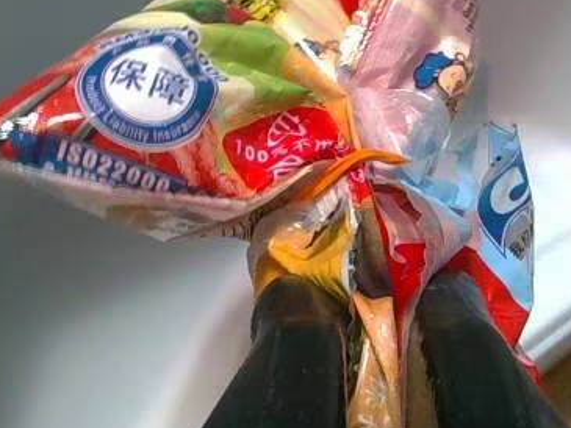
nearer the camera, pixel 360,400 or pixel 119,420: pixel 360,400
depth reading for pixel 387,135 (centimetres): 10.1
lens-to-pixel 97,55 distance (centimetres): 8.4
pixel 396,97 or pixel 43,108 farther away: pixel 396,97
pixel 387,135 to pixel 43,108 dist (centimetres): 5.0
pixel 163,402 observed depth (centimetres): 23.5
